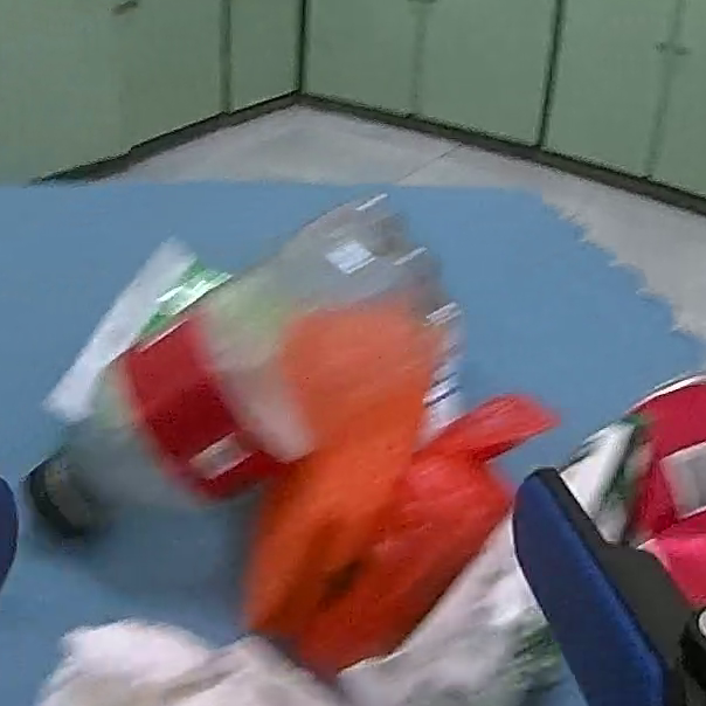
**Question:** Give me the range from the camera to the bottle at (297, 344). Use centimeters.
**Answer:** 21cm.

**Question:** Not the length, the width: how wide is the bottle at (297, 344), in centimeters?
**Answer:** 6cm.

